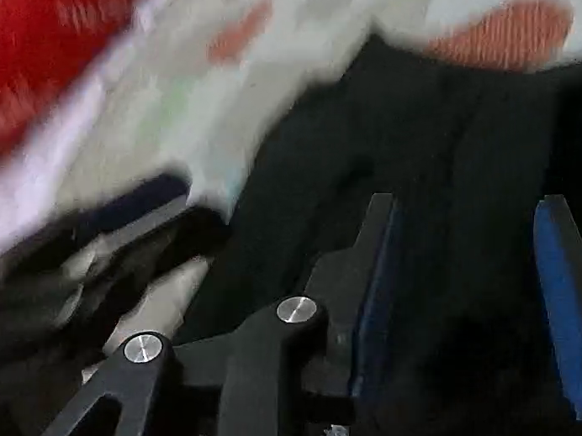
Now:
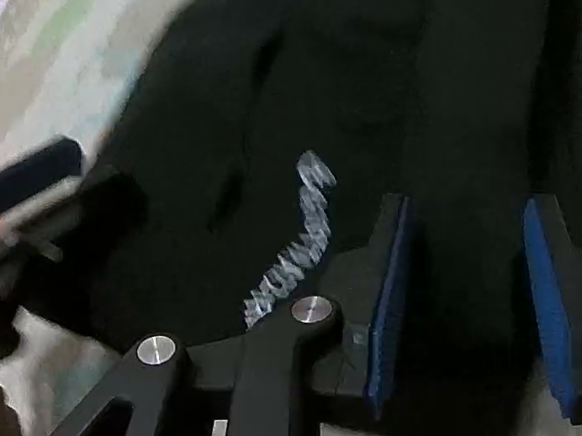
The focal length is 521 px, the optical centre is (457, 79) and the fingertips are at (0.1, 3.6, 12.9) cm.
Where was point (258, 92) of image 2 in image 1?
[340, 200]
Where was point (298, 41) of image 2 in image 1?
[382, 168]
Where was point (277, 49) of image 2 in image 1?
[362, 176]
